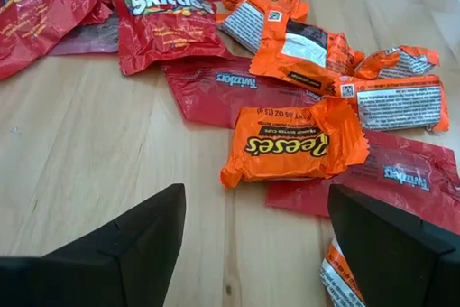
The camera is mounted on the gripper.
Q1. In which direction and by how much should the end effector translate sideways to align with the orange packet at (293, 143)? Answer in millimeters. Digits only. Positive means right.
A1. 20

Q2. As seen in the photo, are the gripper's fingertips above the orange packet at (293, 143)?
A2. no

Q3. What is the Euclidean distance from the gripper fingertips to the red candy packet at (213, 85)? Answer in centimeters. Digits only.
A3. 9.3

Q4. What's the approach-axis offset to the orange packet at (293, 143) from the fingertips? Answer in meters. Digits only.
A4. 0.049

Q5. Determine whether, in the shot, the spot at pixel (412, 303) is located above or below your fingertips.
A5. below

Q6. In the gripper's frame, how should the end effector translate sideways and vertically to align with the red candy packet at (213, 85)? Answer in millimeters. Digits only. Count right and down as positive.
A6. [-24, -30]

